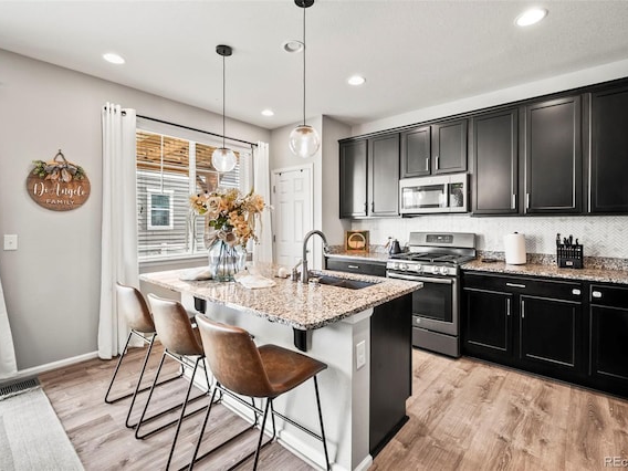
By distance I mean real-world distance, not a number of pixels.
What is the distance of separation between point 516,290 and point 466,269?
1.51 feet

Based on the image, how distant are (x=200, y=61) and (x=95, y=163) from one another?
1.46 metres

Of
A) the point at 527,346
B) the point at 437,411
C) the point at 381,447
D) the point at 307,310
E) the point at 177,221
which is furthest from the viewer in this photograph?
the point at 177,221

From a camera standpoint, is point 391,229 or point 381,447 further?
point 391,229

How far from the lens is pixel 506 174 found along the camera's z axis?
3.20 meters

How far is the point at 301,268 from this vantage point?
2.46m

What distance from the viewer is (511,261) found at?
3.22 meters

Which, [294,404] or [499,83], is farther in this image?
[499,83]

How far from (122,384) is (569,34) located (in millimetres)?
4468

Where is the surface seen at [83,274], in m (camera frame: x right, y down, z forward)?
(-2.23, 0.38, 3.22)

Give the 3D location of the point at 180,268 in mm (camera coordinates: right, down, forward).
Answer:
(-1593, 392, 3957)

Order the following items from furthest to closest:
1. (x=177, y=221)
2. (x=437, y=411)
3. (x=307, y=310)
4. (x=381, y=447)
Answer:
(x=177, y=221)
(x=437, y=411)
(x=381, y=447)
(x=307, y=310)

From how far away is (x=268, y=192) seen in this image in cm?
480

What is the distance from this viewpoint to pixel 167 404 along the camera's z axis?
7.99 ft

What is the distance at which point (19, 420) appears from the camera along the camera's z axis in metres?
2.23

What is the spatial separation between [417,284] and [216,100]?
10.3 ft

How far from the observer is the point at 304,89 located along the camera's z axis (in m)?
3.44

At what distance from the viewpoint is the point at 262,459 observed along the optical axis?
1855 millimetres

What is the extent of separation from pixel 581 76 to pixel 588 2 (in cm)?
120

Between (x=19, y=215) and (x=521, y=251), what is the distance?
461 centimetres

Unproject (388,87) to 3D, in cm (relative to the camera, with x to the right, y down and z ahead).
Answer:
(80, -157, 345)

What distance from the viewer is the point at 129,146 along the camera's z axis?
3.41 meters
